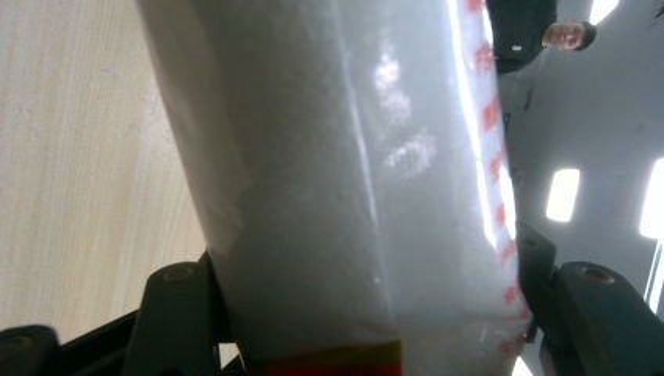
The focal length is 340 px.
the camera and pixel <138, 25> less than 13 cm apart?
nope
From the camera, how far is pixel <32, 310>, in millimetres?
around 178 mm
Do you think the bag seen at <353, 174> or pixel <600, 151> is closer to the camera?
the bag seen at <353, 174>
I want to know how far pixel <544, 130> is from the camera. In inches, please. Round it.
around 93 in
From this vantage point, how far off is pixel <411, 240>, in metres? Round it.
around 0.06 m
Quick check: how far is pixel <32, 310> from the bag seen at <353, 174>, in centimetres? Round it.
around 21 cm
